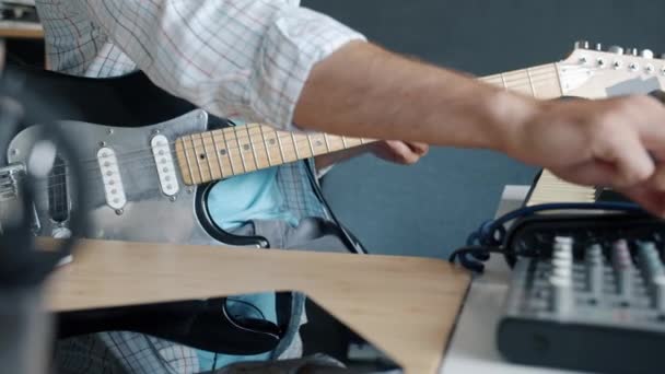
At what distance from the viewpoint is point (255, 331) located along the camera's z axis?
0.76 meters

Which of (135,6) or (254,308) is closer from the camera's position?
(135,6)

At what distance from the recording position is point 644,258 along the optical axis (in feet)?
1.54

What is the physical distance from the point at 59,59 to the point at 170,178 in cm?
24

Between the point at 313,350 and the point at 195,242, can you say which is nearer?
the point at 313,350

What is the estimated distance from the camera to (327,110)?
494 millimetres

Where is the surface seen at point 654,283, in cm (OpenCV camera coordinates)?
(17, 5, 42)

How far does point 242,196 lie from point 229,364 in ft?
0.91

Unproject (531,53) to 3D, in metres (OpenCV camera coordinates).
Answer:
(0.40, -0.27, 1.63)

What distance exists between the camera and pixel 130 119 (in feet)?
3.00

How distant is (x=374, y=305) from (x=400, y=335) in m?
0.05

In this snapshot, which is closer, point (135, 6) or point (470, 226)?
point (135, 6)

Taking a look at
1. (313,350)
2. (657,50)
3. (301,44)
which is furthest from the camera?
(657,50)

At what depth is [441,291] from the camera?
0.53 metres

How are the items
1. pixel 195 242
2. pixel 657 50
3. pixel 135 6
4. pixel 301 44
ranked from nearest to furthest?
pixel 301 44
pixel 135 6
pixel 195 242
pixel 657 50

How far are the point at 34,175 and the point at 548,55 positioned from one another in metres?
1.49

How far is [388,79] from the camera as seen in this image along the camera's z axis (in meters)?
0.47

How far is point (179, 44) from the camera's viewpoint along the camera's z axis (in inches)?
21.4

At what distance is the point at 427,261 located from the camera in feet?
2.00

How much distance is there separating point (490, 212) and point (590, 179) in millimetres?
1133

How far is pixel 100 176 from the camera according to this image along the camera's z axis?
91cm

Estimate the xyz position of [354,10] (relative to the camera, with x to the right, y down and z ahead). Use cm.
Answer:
(5, -38, 174)

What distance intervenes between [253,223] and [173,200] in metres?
0.09
